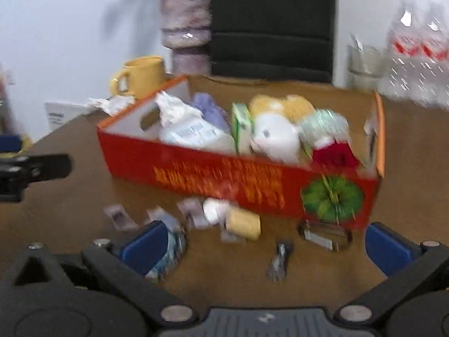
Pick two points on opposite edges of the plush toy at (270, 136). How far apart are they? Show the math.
True span ~ 5.8 cm
Edge pixels: (253, 134), (299, 140)
Span in the image = sqrt((299 - 253)**2 + (140 - 134)**2) = 46 px
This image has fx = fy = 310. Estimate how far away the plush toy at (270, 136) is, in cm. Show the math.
Depth = focal length * true span / span in the image = 310 * 5.8 / 46 = 39.1 cm
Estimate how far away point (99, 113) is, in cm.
56.6
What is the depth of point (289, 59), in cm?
58.3
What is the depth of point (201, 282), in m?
0.242
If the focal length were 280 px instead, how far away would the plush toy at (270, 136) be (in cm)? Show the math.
Depth = focal length * true span / span in the image = 280 * 5.8 / 46 = 35.3 cm
